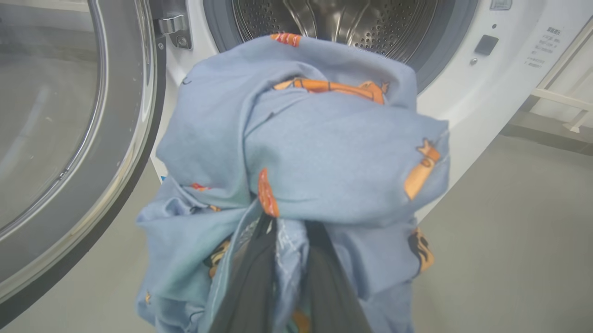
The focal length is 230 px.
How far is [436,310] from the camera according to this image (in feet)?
1.434

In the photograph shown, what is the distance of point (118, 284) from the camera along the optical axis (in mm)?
407

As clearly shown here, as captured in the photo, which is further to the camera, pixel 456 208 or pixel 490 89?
pixel 456 208

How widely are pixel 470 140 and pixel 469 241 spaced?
1.199 ft

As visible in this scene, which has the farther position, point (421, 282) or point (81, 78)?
point (421, 282)

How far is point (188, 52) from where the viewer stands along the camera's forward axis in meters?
0.298

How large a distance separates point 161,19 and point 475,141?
0.451 meters

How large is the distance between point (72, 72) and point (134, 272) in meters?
0.403

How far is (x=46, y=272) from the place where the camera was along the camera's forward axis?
5.48 inches

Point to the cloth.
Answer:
(314,153)

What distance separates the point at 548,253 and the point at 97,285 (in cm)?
103.4

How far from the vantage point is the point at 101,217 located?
6.50 inches

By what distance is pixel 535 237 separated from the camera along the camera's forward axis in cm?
59.5

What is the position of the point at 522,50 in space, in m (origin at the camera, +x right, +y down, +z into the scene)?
(0.270, -0.130, 0.256)

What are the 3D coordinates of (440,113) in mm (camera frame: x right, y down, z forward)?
(214, -69, 333)

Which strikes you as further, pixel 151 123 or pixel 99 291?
pixel 99 291

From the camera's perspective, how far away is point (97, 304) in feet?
1.239

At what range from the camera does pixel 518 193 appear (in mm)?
719
